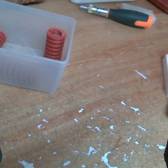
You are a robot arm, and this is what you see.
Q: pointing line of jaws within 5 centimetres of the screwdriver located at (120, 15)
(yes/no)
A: No.
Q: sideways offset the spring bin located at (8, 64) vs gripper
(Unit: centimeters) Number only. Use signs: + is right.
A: -9.0
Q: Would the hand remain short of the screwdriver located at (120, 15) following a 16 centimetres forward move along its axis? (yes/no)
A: Yes.
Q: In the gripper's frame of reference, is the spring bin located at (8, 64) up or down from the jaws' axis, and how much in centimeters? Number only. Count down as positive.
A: -0.8
